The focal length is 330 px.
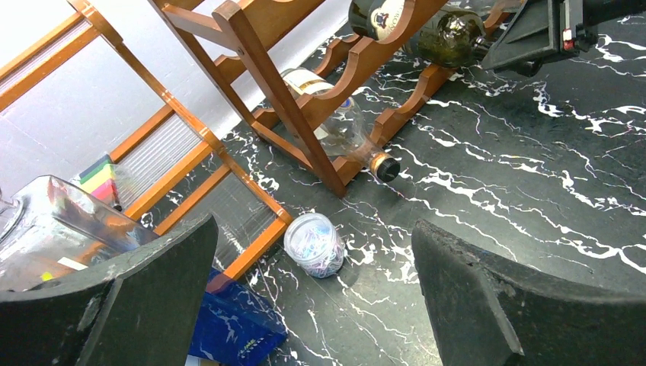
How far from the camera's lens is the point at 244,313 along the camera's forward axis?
0.31 metres

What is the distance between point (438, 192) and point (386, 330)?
0.17 m

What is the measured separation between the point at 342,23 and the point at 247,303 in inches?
23.57

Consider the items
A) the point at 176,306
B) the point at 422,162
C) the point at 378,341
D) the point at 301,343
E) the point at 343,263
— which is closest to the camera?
the point at 176,306

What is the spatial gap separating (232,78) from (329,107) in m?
0.21

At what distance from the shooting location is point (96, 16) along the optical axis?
275mm

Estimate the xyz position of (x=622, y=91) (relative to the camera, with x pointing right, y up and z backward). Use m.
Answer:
(0.352, 0.109, -0.376)

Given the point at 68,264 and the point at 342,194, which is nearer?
the point at 68,264

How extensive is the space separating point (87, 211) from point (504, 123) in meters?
0.44

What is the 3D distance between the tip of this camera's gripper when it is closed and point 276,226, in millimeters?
285

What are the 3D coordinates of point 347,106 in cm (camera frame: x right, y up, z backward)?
(4.0, 10.3, -42.6)

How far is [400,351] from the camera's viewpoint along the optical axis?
0.32 m

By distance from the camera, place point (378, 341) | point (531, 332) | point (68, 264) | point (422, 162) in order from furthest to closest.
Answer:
point (422, 162), point (378, 341), point (68, 264), point (531, 332)

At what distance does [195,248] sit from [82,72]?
0.50m

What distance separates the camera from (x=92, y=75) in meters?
0.49

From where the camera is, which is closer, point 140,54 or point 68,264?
point 68,264

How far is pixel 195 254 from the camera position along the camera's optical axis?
4.95 inches

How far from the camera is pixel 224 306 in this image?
0.28 metres

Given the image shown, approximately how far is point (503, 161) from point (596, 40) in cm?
15.6

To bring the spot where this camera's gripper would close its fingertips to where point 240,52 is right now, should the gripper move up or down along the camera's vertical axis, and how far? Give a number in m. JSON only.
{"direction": "up", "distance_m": 0.130}

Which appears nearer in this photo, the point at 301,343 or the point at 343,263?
the point at 301,343

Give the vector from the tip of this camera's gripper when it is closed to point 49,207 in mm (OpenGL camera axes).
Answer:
(-143, 6, -27)

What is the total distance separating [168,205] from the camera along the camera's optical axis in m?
0.57

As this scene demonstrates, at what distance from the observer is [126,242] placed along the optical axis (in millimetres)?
214

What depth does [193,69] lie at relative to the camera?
57.7cm

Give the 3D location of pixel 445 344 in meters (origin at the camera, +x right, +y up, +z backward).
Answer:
(0.044, -0.054, -0.111)

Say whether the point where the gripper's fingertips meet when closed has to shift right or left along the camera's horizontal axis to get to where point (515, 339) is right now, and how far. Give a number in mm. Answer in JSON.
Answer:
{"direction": "right", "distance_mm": 46}
